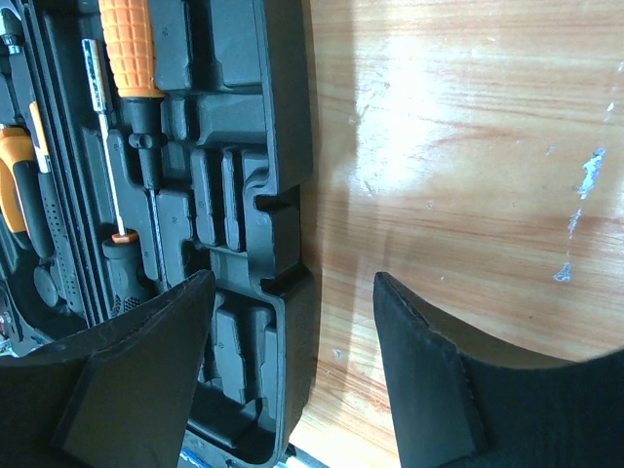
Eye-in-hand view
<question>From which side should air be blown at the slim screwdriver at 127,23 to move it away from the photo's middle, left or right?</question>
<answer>right</answer>
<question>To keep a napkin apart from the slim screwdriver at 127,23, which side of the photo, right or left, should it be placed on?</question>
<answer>right</answer>
